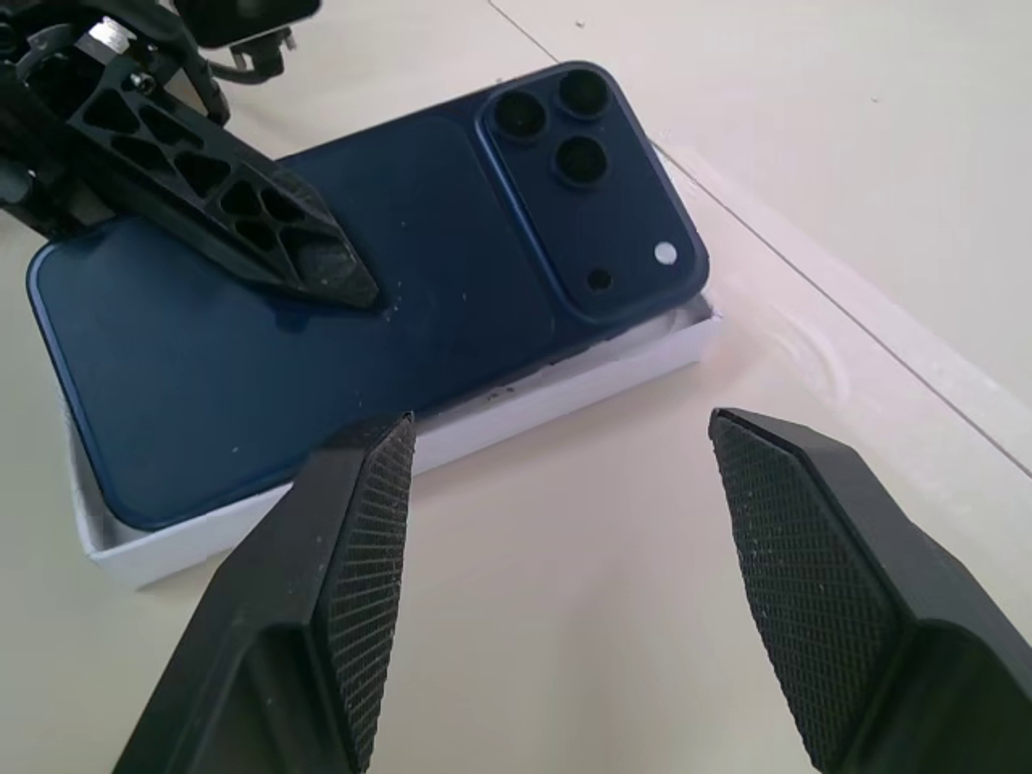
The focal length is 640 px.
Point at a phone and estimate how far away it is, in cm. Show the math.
Pixel: (518, 221)
Opposite edges: (68, 401), (666, 177)
Span in pixels = sqrt((666 - 68)**2 + (401 - 177)**2) = 639 px
Physical span ~ 15.7 cm
Distance from the camera = focal length * physical span / span in pixels = 640 * 15.7 / 639 = 15.7 cm
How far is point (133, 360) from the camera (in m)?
0.139
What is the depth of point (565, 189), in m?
0.168
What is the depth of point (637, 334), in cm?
17.8
